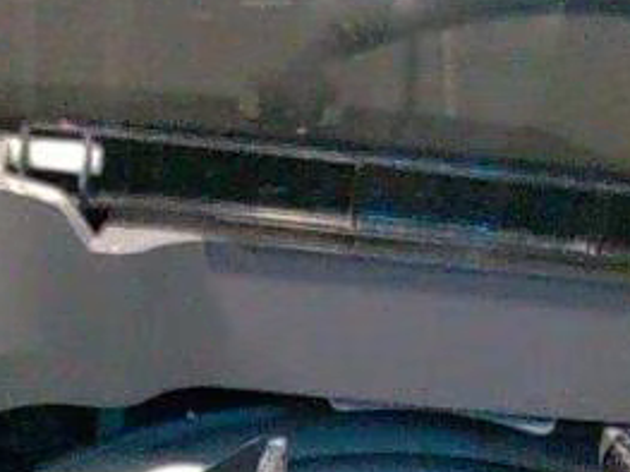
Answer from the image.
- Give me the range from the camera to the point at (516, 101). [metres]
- 0.393 m
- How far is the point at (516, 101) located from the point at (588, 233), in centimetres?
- 6.0 cm
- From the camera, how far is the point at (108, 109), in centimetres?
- 37.4 cm
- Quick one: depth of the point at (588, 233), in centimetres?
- 37.7 cm
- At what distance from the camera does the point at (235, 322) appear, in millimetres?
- 370 mm
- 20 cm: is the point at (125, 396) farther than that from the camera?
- Yes
